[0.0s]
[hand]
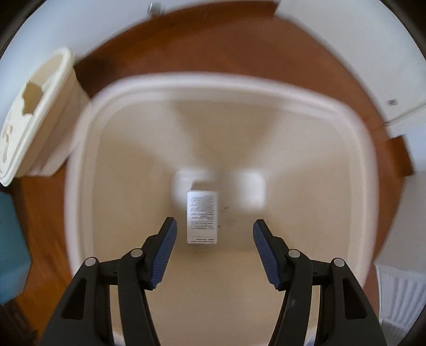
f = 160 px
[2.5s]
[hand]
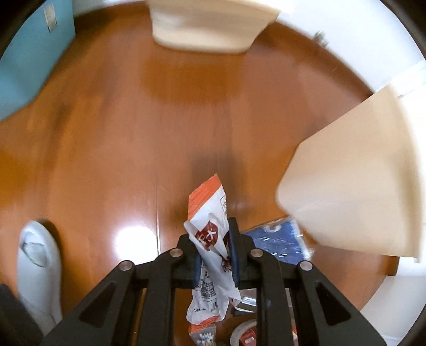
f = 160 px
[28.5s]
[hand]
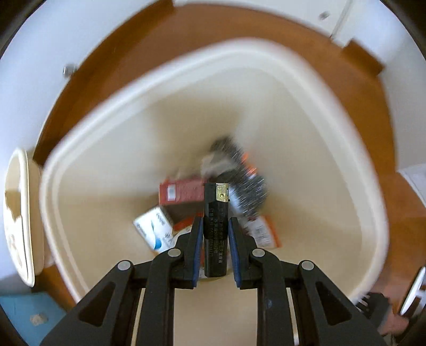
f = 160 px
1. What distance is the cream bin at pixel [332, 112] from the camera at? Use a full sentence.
The cream bin at pixel [332, 112] has a depth from the camera of 8.0 cm.
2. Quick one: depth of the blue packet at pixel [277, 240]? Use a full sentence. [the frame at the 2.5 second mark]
The estimated depth of the blue packet at pixel [277, 240] from the camera is 22.9 cm.
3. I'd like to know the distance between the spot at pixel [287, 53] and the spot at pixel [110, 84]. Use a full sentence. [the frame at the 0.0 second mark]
In the real scene, the spot at pixel [287, 53] and the spot at pixel [110, 84] are separated by 64.5 cm, point to point.
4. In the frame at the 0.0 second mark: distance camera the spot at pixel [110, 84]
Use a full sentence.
The spot at pixel [110, 84] has a depth from the camera of 37.3 cm.
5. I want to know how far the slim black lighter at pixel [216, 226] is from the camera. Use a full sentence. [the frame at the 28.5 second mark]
In camera coordinates, the slim black lighter at pixel [216, 226] has a depth of 12.0 cm.
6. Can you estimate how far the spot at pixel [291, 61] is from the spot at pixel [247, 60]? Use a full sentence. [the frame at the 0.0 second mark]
Between the spot at pixel [247, 60] and the spot at pixel [291, 61], the distance is 18.7 cm.
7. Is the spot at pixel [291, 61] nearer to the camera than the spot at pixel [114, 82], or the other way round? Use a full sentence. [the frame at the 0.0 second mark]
Between the spot at pixel [291, 61] and the spot at pixel [114, 82], the nearer to the camera turns out to be the spot at pixel [114, 82].
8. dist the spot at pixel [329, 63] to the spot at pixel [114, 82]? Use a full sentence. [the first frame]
Going straight from the spot at pixel [329, 63] to the spot at pixel [114, 82] covers 89.9 cm.
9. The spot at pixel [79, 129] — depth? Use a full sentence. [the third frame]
The spot at pixel [79, 129] lies at roughly 9.2 cm from the camera.
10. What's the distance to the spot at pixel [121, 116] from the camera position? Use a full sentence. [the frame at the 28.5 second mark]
The image puts the spot at pixel [121, 116] at a depth of 10.8 cm.
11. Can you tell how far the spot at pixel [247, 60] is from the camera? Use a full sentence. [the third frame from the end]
The camera sees the spot at pixel [247, 60] at a depth of 41.4 cm.
